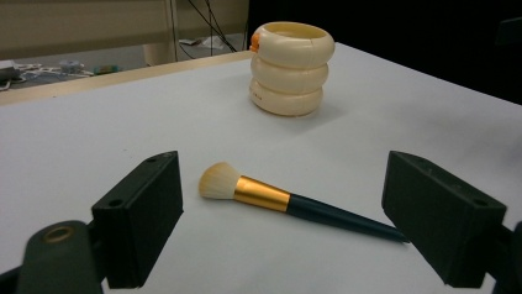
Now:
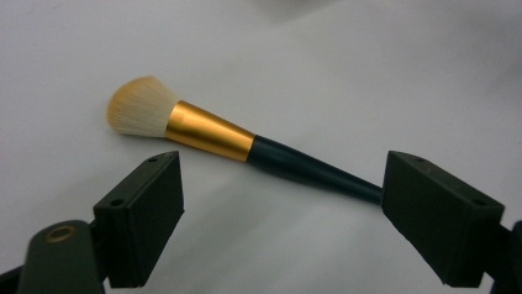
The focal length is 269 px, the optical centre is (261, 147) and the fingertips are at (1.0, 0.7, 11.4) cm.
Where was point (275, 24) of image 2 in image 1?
[295, 134]
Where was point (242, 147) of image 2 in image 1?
[283, 201]
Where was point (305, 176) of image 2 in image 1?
[327, 217]
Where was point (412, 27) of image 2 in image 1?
[389, 130]
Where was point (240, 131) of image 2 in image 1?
[280, 191]
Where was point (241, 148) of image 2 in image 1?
[282, 202]
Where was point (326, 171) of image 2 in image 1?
[342, 214]
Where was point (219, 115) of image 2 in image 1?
[266, 183]
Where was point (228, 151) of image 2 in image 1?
[274, 204]
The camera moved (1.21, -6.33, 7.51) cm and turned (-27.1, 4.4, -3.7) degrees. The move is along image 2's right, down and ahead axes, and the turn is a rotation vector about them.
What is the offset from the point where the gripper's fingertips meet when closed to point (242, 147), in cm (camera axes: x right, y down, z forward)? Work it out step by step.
In image 1: (283, 201)
Lens distortion: small
With the camera's turn undone = (283, 201) rotated by (27.1, -4.4, 3.7) degrees = (263, 72)
Parallax in y = 72 − 147 = -75 px
Pixels from centre = 72 − 147 = -75 px
Depth = (focal length × move down − pixels from centre × move ahead) / parallax = (269 × (-6.33) − (-75) × 7.51) / (-75) = (-1702.77 − (-563.25)) / (-75) = -1139.52 / (-75) = 15.2 cm
Right of the camera = (x − centre x) × depth / focal length = (242 − 261) × 15.2 / 269 = -1.1 cm
Down from the camera = (y − centre y) × depth / focal length = (147 − 147) × 15.2 / 269 = 0.0 cm
Offset = (right, down, depth) − fingertips = (-1.1, 0.0, 15.2) − (1.0, 0.7, 11.4) = (-2.1, -0.7, 3.8) cm
Between the fingers? no
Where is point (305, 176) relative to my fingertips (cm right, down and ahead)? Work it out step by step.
In image 1: (327, 217)
Lens distortion: small
With the camera's turn undone = (327, 217) rotated by (27.1, -4.4, 3.7) degrees = (304, 91)
Parallax in y = 91 − 176 = -85 px
Pixels from centre = 91 − 147 = -56 px
Depth = (focal length × move down − pixels from centre × move ahead) / parallax = (269 × (-6.33) − (-56) × 7.51) / (-85) = (-1702.77 − (-420.56)) / (-85) = -1282.21 / (-85) = 15.1 cm
Right of the camera = (x − centre x) × depth / focal length = (305 − 261) × 15.1 / 269 = 2.5 cm
Down from the camera = (y − centre y) × depth / focal length = (176 − 147) × 15.1 / 269 = 1.6 cm
Offset = (right, down, depth) − fingertips = (2.5, 1.6, 15.1) − (1.0, 0.7, 11.4) = (1.5, 0.9, 3.7) cm
Between the fingers? no
